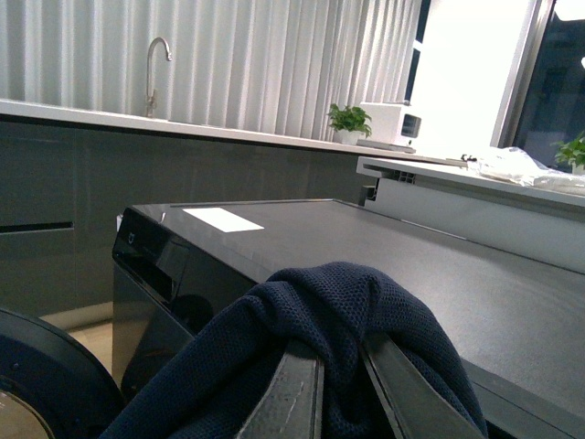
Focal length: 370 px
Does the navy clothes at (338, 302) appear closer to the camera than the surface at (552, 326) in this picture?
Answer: yep
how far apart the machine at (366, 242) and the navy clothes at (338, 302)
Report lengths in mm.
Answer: roughly 515 millimeters
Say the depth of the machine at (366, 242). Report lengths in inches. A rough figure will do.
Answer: roughly 23 inches
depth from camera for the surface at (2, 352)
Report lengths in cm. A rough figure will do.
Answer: roughly 51 centimeters
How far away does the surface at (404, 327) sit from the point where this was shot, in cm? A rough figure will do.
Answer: roughly 9 centimeters
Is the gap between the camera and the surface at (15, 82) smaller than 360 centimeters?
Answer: yep
